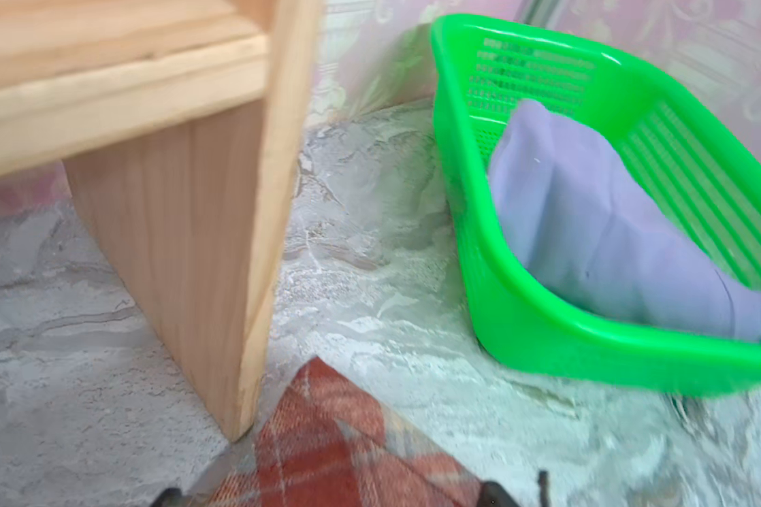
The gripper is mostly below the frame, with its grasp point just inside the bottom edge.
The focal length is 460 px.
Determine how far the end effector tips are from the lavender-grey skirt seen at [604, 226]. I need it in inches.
11.2 inches
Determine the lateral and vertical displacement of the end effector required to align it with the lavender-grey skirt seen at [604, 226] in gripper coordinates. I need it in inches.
7.1 inches right, 1.6 inches down
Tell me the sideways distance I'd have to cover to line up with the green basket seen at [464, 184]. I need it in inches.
3.3 inches right
